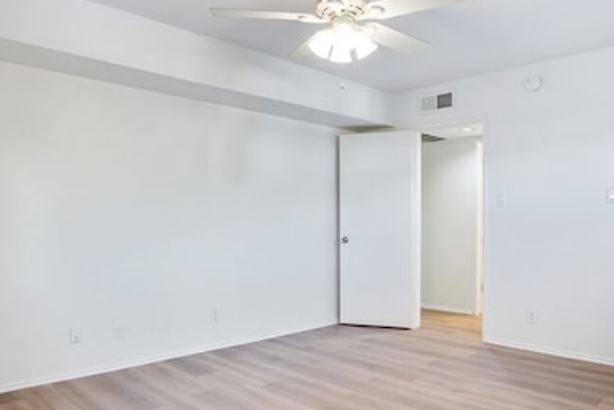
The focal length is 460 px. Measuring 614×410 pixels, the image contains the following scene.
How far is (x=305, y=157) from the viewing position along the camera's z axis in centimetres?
507

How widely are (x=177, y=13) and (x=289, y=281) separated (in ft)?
8.90

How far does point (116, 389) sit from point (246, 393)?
3.01ft

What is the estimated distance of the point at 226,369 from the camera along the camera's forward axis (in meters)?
3.63

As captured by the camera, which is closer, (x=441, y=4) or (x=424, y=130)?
(x=441, y=4)

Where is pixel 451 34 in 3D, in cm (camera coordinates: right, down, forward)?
(109, -127, 347)

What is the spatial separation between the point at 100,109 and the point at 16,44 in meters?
0.80

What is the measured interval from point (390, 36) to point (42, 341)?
316 centimetres

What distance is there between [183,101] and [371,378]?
9.19 ft

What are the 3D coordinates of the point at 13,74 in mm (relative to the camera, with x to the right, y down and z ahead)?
(-1994, -881, 3360)

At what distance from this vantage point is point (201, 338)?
415cm

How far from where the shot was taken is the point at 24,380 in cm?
328

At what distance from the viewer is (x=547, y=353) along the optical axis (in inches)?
152

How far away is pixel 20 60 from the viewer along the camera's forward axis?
10.7ft

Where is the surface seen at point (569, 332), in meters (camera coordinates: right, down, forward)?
(2.28, 1.11, 3.77)

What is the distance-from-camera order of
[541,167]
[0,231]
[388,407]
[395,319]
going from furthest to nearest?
[395,319], [541,167], [0,231], [388,407]

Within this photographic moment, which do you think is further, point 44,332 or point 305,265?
point 305,265

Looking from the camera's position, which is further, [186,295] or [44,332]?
[186,295]

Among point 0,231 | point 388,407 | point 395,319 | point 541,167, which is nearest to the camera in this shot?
point 388,407

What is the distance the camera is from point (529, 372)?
11.1 feet

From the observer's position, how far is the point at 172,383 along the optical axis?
3315mm

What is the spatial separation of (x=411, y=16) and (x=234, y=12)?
4.36ft

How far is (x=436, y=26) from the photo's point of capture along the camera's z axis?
131 inches
